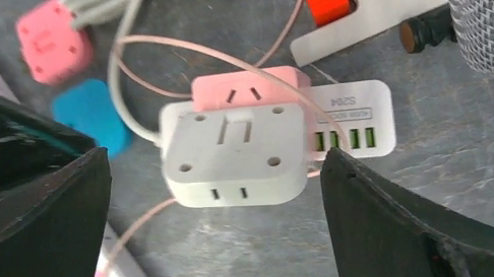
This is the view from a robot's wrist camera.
<question>Counting items across the picture from one side, which side, left or right, should you count from for the white plug near (236, 158) to be counted after the blue plug near (83, 110)?</question>
<answer>left</answer>
<question>If I slice the image with a vertical cut through the gripper, which piece, right or left, would not contain the blue plug near (83, 110)?</question>
<answer>right</answer>
<question>If a gripper meant to grasp the rightmost of the white plug near (236, 158) or the pink plug near (56, 45) in the image slipped onto the other one, which did it end up grasping?</question>
<answer>the pink plug</answer>
<question>If the gripper traveled in a straight line from the camera to each object, which trip would be shorter, the white plug near (236, 158) or the blue plug near (83, 110)?</question>
<answer>the white plug</answer>
<question>If this photo were rotated 180 degrees, which would then sit nearer the bottom edge, the pink plug near (56, 45) or the blue plug near (83, 110)?</question>
<answer>the pink plug</answer>
